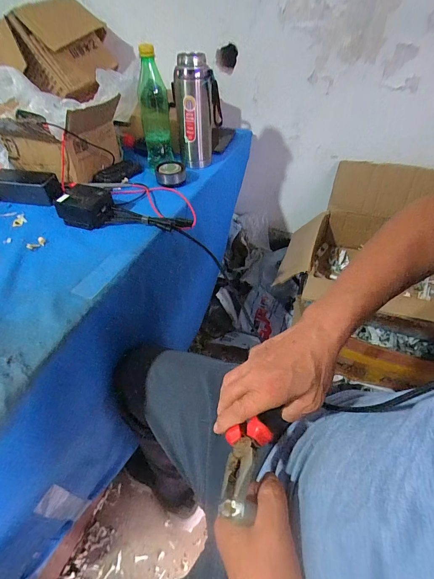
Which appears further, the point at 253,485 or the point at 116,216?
the point at 116,216

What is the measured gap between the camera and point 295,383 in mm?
294

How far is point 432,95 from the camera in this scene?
0.726 metres

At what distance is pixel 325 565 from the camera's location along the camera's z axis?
0.706 feet

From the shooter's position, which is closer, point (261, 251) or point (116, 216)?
point (116, 216)

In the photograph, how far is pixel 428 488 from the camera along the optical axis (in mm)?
196

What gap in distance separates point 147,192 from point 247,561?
0.609m

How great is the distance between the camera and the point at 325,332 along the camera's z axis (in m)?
0.310

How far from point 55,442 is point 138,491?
0.460 m

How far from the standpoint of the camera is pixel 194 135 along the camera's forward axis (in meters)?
0.685

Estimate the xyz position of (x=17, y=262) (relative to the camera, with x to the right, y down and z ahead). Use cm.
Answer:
(-32.9, -4.5, 49.9)

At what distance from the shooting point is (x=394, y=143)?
0.803 m

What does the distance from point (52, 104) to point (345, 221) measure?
33.21 inches

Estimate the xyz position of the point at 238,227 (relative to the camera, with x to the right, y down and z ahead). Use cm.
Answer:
(7.0, -19.9, 97.4)

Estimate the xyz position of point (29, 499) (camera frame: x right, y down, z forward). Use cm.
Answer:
(-28.8, 32.2, 46.5)

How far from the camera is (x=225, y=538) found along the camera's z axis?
0.246m

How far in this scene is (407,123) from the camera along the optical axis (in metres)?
0.777

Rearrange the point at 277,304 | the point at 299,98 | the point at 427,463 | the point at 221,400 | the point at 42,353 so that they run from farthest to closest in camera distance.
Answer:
1. the point at 277,304
2. the point at 299,98
3. the point at 42,353
4. the point at 221,400
5. the point at 427,463

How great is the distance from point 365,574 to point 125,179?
72.5cm

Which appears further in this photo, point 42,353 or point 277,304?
point 277,304

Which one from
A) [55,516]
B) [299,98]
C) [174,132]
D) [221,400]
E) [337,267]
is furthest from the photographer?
[337,267]

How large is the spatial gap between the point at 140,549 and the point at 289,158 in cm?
113.4

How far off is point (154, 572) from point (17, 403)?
644 millimetres
